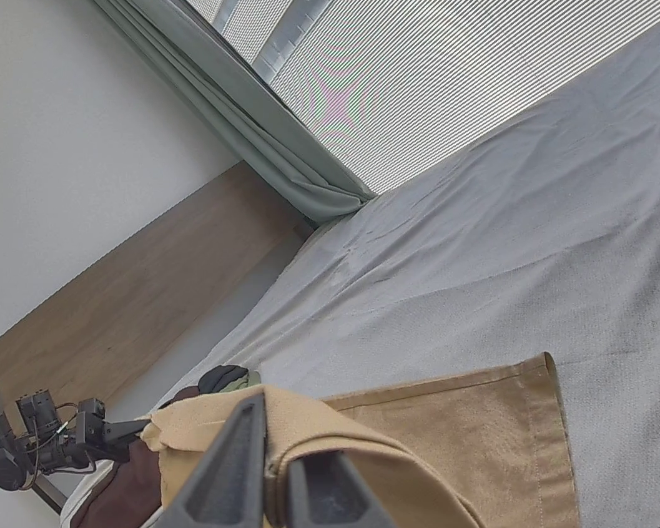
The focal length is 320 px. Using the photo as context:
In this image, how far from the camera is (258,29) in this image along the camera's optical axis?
42.50 inches

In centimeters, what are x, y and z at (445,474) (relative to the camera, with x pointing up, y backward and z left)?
(-16.4, -23.1, -9.5)

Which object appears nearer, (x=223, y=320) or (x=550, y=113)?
(x=550, y=113)

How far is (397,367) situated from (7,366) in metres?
1.080

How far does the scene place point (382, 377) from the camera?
0.395 metres

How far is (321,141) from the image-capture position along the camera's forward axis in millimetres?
1277

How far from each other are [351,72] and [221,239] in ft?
2.638

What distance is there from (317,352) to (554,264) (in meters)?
0.380

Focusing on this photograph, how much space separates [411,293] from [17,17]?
6.859 feet

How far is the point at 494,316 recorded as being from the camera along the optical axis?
0.345m

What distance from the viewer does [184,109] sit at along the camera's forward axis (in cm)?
132.4

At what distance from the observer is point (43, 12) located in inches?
36.96

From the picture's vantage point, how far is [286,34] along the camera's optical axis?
1.049m

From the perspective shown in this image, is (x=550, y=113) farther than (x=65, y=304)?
No

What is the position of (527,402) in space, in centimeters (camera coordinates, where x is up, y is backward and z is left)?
(-10.9, -23.3, -15.7)

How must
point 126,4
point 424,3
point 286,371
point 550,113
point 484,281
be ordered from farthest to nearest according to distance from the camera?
1. point 126,4
2. point 424,3
3. point 550,113
4. point 286,371
5. point 484,281

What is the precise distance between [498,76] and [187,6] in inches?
52.79

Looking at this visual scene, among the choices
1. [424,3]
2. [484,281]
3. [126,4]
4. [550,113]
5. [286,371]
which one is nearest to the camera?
[484,281]

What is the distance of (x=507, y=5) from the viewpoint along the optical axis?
72.9 cm

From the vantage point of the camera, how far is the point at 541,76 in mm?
813

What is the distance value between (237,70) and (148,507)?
1375 millimetres

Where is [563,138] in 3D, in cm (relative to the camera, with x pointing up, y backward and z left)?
(21.6, -51.7, -44.0)

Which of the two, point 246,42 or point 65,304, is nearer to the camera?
point 65,304
